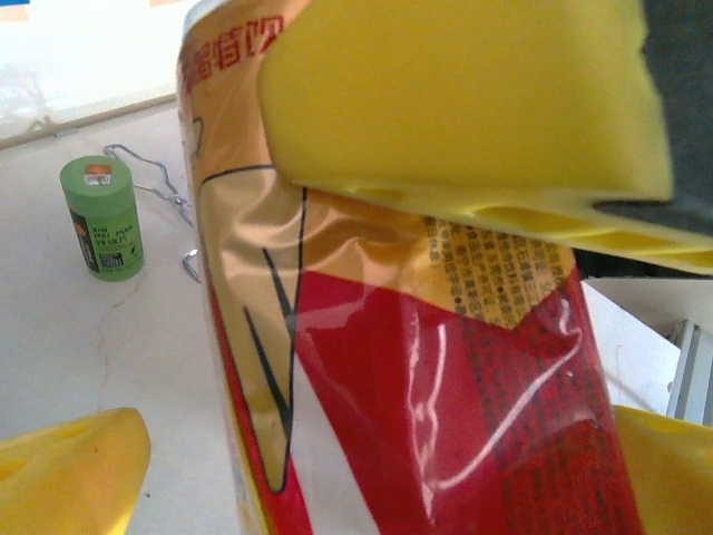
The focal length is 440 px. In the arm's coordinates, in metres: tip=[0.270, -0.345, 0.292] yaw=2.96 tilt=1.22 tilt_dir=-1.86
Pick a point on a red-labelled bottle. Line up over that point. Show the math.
Red-labelled bottle: at (446, 369)
Where the gripper would land: (364, 430)
Offset right in the picture ≈ -0.003 m
Offset up in the picture ≈ -0.012 m (as if seen from straight overhead; perspective puts the point's pixel above the landing spot)
Picture right, in the arm's axes = (cos(yaw), sin(yaw)) = (cos(2.96), sin(2.96)) = (-0.984, 0.181)
Picture up, in the arm's axes = (-sin(yaw), cos(yaw)) = (-0.181, -0.984)
Move = offset right · picture right + offset up · picture up = -0.003 · (-0.984, 0.181) + (-0.012) · (-0.181, -0.984) = (0.005, 0.011) m
New position = tip + move = (0.270, -0.345) + (0.005, 0.011) = (0.275, -0.334) m
Length of the move = √(0.005² + 0.011²) = 0.012 m
Lined up to begin with (within 0.02 m)? 0.012 < 0.02, so yes
